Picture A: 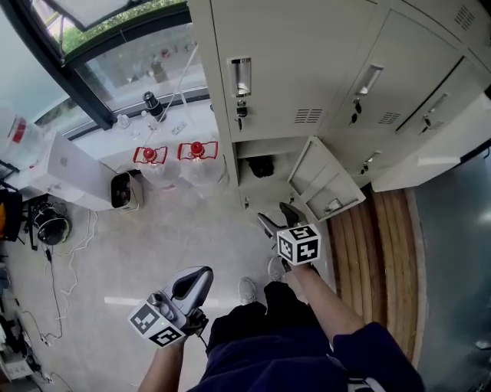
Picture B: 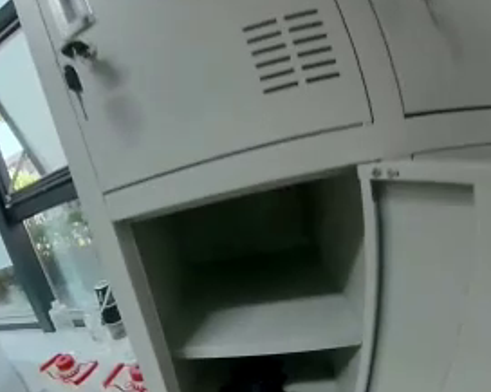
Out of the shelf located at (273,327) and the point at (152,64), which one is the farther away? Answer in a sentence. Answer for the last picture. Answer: The shelf located at (273,327) is further.
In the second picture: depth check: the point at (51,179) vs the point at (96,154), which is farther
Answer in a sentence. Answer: The point at (51,179) is deeper.
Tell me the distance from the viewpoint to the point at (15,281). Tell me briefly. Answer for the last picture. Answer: Looks like 1082mm.
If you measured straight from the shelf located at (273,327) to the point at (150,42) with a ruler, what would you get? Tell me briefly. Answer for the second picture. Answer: approx 364mm
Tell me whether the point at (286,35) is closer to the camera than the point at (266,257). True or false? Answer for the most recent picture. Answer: true
